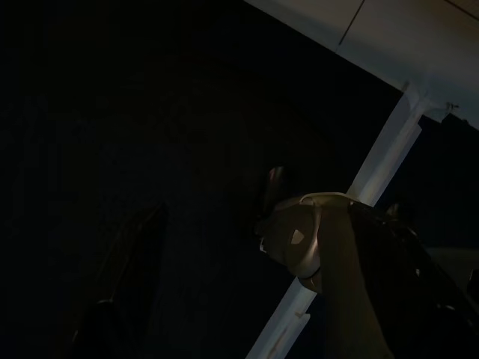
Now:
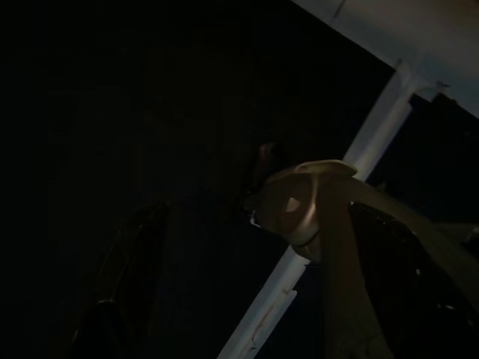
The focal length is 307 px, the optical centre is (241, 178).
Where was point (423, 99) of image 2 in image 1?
[433, 121]
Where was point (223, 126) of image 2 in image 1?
[233, 152]
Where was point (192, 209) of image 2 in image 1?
[204, 233]
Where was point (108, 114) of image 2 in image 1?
[124, 142]
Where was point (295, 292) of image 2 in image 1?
[308, 316]
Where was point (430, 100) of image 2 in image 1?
[440, 121]
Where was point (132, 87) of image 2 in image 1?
[146, 116]
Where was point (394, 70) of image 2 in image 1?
[402, 93]
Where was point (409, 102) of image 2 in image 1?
[418, 123]
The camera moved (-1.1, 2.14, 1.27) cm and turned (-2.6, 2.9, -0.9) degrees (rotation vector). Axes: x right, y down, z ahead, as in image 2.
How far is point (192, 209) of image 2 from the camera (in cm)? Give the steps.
Match in image 1: (204, 233)
Lens distortion: small
With the camera's turn undone = (204, 233) rotated by (2.6, -2.9, 0.9) degrees = (188, 218)
Disparity in y = 218 - 209 = 9 px, too small to triangulate
Depth: about 65.8 cm
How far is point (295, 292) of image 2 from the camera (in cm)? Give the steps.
Match in image 1: (308, 316)
Lens distortion: small
With the camera's turn undone = (308, 316) rotated by (2.6, -2.9, 0.9) degrees = (289, 299)
Disparity in y = 299 - 292 = 7 px, too small to triangulate
Depth: about 73.1 cm
